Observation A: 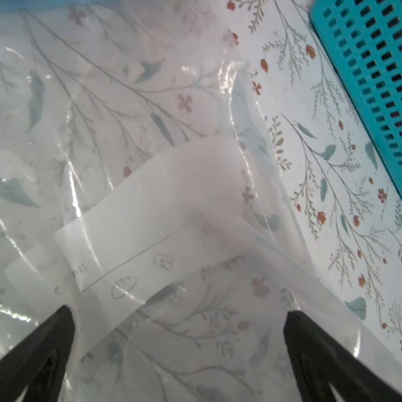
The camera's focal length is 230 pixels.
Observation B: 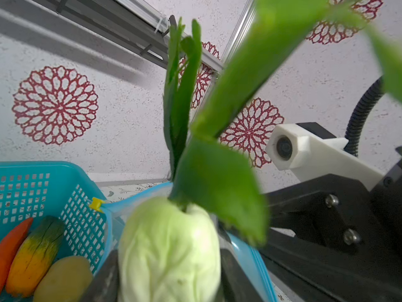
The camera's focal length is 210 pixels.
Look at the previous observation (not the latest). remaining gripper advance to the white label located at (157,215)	2.6 inches.
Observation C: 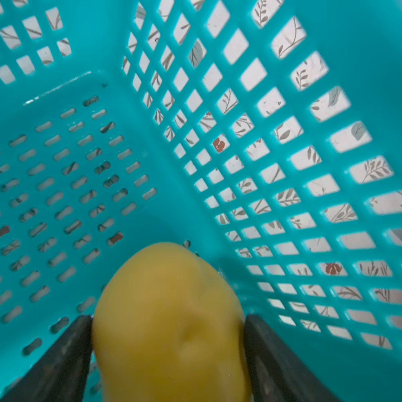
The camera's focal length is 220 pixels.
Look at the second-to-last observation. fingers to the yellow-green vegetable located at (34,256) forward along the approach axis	5.0 inches.
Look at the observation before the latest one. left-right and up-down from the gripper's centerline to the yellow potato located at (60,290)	Left: 5.1 inches, down: 7.1 inches.
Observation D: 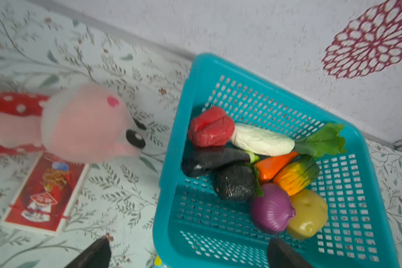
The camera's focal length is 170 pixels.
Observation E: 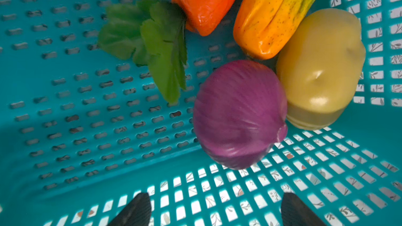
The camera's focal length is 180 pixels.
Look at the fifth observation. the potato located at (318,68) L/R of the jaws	Right.
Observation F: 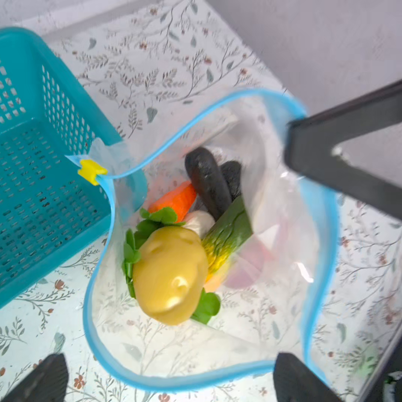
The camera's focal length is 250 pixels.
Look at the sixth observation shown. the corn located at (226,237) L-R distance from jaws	Right: 2.4 inches.
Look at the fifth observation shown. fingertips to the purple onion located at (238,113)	1.9 inches.
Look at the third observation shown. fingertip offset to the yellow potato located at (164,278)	Left: 0.0 inches, up: 1.1 inches, back: 0.1 inches.
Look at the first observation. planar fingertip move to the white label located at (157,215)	Left: 0.6 inches, up: 0.3 inches.
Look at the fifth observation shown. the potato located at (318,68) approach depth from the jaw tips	2.4 inches.
